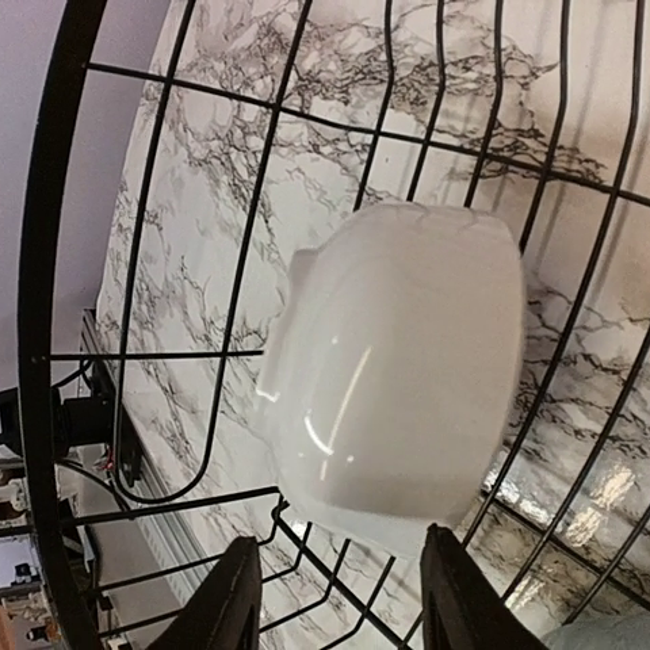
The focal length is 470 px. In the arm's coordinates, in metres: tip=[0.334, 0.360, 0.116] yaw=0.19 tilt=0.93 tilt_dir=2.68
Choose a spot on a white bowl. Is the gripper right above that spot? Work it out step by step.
White bowl: pixel (389, 378)
Spot straight below the gripper: (533, 457)
Gap right in the image: about 0.004 m
Gap up in the image: about 0.039 m
Image right, in the arm's axes = (cos(yaw), sin(yaw)) = (cos(0.19), sin(0.19)) = (0.982, 0.189)
Image up, in the arm's axes = (-sin(yaw), cos(yaw)) = (-0.189, 0.982)
Move = gap right * image right + gap up * image up = 0.004 * (0.982, 0.189) + 0.039 * (-0.189, 0.982) = (-0.003, 0.039) m
Goal = tip + move = (0.334, 0.360) + (-0.003, 0.039) = (0.331, 0.399) m
Length of the move = sqrt((-0.003)^2 + 0.039^2) = 0.039 m
Lined up (within 0.02 m)? 0.039 >= 0.02, so no
